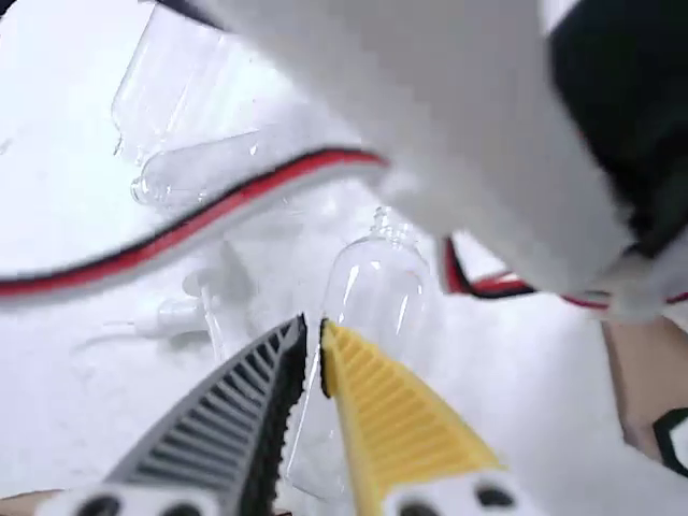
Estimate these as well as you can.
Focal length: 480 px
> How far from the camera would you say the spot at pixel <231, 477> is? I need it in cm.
roughly 8.1 cm
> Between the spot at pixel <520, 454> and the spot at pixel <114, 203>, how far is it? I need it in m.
roughly 0.360 m
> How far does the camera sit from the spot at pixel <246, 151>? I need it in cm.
roughly 31.4 cm
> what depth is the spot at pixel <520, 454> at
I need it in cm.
roughly 17.9 cm
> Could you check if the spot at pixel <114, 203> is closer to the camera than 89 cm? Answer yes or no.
yes
